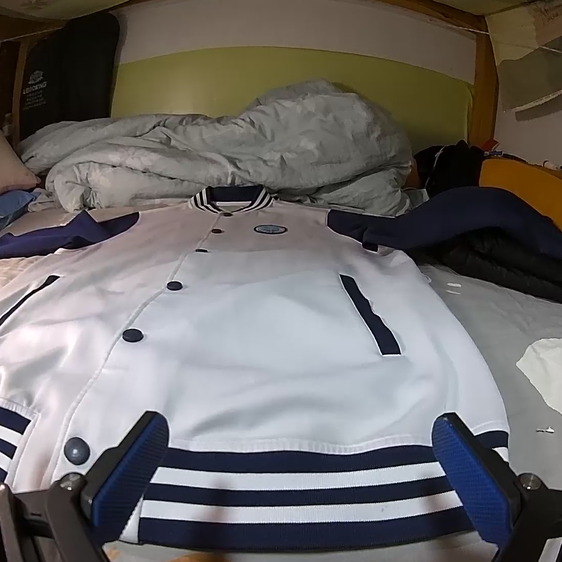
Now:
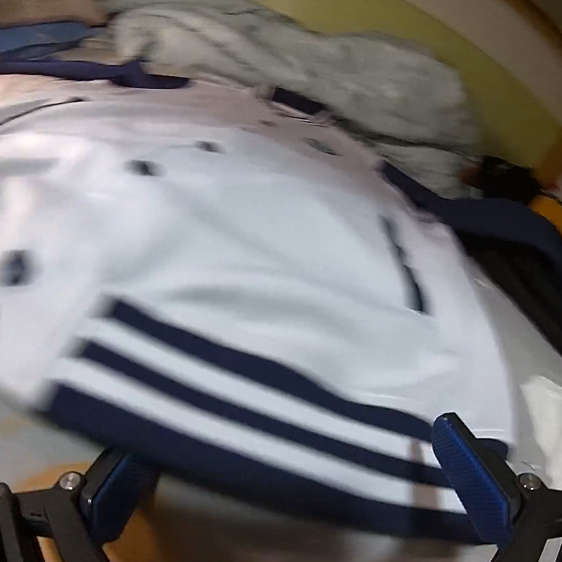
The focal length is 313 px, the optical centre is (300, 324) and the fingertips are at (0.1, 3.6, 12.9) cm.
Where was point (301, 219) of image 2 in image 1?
[268, 321]
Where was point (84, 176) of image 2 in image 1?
[89, 358]
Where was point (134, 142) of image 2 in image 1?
[113, 309]
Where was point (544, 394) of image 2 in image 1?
[544, 357]
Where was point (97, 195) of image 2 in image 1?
[106, 372]
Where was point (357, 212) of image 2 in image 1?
[316, 286]
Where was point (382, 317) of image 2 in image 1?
[358, 375]
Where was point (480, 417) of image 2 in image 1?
[473, 416]
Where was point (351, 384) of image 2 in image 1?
[345, 442]
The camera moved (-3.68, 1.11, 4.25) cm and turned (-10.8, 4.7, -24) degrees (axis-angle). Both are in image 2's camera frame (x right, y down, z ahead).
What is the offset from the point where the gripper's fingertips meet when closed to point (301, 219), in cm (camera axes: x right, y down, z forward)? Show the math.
Same point in image 1: (268, 321)
Lens distortion: small
Without the rotation = (268, 321) rotated by (10.8, -4.7, 24) degrees = (258, 244)
Parallax in x = 258 - 301 = -43 px
Pixels from centre = 258 - 300 = -42 px
Depth = (focal length * move right - pixels from centre * move ahead) / parallax = (313 * (-3.68) - (-42) * 4.25) / (-43) = (-1151.84 - (-178.5)) / (-43) = -973.34 / (-43) = 22.6 cm
Right of the camera ≈ 0.0 cm
Down from the camera ≈ -7.9 cm
Offset = (right, down, depth) - fingertips = (0.0, -7.9, 22.6) - (0.1, 3.6, 12.9) = (-0.1, -11.5, 9.7) cm
Between the fingers? no
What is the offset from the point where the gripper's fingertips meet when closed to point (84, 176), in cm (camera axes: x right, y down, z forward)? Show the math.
Same point in image 1: (89, 358)
Lens distortion: too large to triangulate
Estimated depth ≈ 15.2 cm
Right of the camera ≈ -14.3 cm
Down from the camera ≈ -9.7 cm
Offset = (right, down, depth) - fingertips = (-14.3, -9.7, 15.2) - (0.1, 3.6, 12.9) = (-14.4, -13.3, 2.3) cm
Between the fingers? no
